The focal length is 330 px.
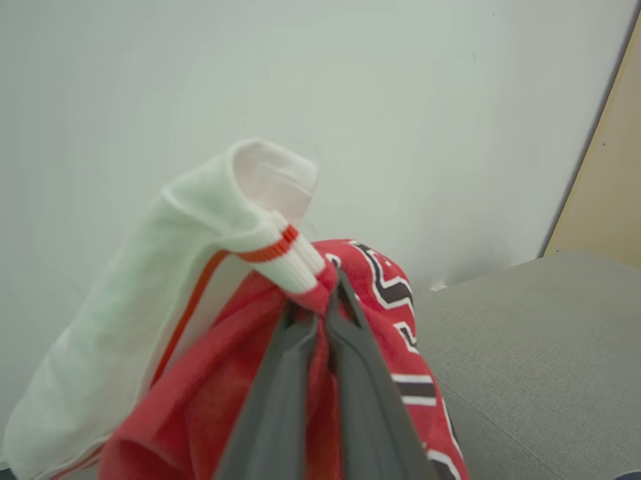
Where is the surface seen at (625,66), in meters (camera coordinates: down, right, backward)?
(-0.628, 1.099, -1.154)

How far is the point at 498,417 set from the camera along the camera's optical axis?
16.90 inches

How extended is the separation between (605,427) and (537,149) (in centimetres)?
106.6

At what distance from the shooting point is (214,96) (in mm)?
516

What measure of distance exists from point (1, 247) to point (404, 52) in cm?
78.8

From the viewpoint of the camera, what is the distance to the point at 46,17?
0.37 meters

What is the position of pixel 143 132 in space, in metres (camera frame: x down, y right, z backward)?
(-0.159, -0.260, -0.475)

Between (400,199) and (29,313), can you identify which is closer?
(29,313)

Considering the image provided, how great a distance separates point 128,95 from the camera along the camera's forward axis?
1.473ft

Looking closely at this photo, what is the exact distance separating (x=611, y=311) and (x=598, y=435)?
364 millimetres

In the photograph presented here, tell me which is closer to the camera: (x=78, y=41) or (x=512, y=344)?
(x=78, y=41)

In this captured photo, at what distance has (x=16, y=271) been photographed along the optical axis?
0.43 metres

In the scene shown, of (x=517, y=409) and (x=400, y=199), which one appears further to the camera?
(x=400, y=199)

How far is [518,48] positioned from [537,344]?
824 mm

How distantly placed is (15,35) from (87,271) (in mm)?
318

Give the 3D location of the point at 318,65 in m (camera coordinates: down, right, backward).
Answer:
(-0.317, -0.003, -0.600)

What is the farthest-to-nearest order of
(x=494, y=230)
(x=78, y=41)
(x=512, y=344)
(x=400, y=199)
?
1. (x=494, y=230)
2. (x=400, y=199)
3. (x=512, y=344)
4. (x=78, y=41)

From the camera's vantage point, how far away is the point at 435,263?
1.07 m

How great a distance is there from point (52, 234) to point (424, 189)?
2.692 feet

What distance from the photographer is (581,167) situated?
1.35m

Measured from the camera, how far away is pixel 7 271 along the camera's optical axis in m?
0.43

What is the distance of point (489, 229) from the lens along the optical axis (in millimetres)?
1195

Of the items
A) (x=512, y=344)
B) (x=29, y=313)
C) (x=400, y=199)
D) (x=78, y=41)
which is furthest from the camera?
(x=400, y=199)
